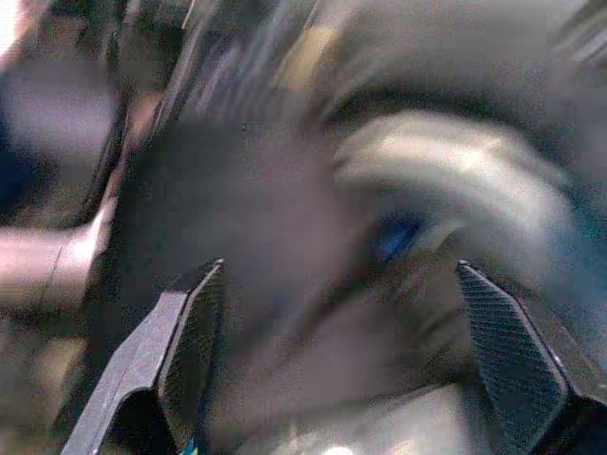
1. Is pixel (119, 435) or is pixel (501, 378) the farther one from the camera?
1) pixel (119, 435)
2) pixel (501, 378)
2)
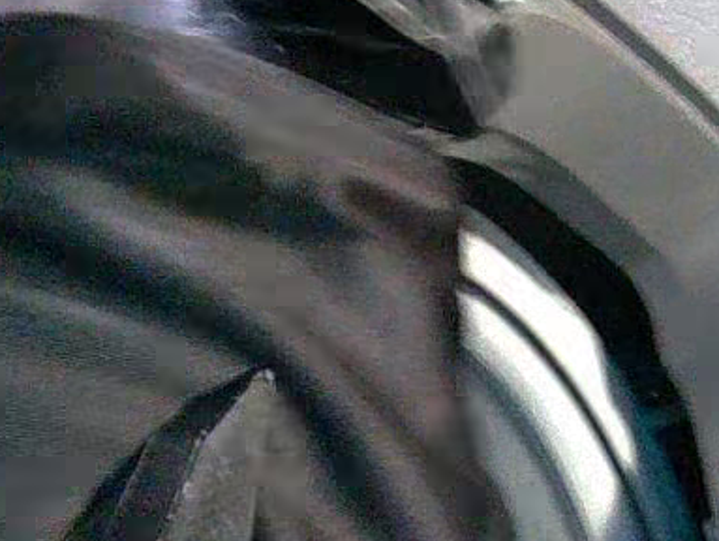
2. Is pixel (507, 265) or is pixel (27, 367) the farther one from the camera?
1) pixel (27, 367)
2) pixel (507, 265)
2)
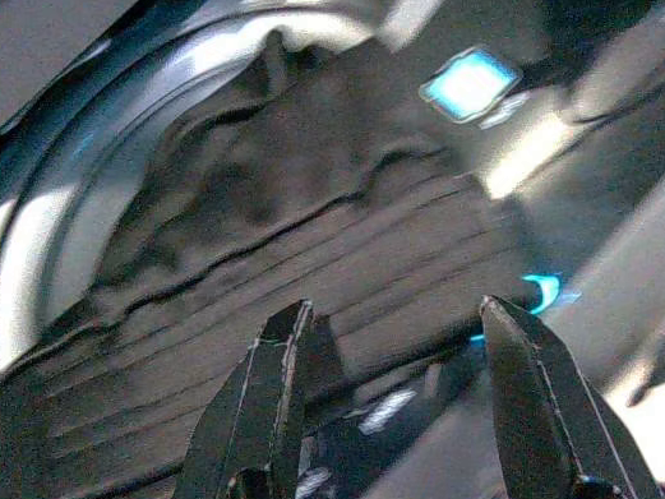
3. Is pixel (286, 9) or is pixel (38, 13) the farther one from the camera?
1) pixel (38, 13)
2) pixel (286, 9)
2)
